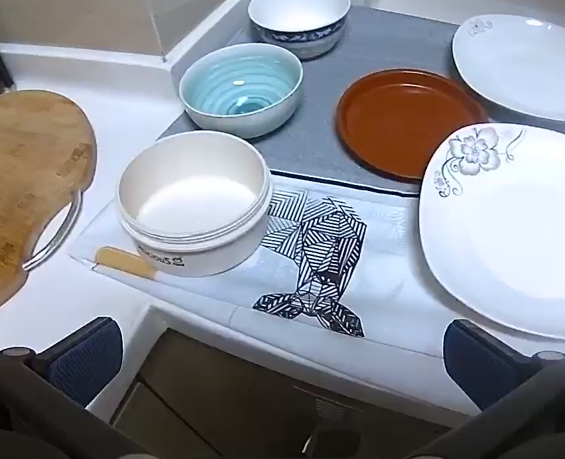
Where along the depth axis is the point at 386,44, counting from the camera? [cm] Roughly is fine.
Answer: 58 cm
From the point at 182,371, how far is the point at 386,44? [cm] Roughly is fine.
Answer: 45 cm
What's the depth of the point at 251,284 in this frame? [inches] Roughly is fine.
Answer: 15 in
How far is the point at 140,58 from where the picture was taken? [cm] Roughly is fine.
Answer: 52 cm
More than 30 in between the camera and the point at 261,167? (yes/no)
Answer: no
